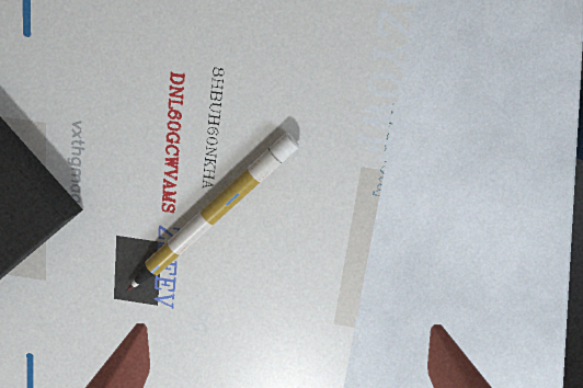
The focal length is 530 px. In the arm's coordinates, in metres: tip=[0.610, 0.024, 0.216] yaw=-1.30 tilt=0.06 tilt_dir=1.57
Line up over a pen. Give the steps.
Pen: at (217, 207)
Going straight down, the gripper lands at: (304, 207)
Gap right in the picture ≈ -0.048 m
Gap up in the picture ≈ 0.002 m
Picture right, in the arm's axes = (cos(yaw), sin(yaw)) = (cos(-1.30), sin(-1.30)) = (0.267, -0.964)
Picture up, in the arm's axes = (-sin(yaw), cos(yaw)) = (0.964, 0.267)
Move = gap right * picture right + gap up * picture up = -0.048 * (0.267, -0.964) + 0.002 * (0.964, 0.267) = (-0.011, 0.047) m
Goal = tip + move = (0.610, 0.024) + (-0.011, 0.047) = (0.599, 0.071) m
Distance to move = sqrt((-0.011)^2 + 0.047^2) = 0.048 m
Lined up to begin with (within 0.02 m)? 0.048 >= 0.02, so no
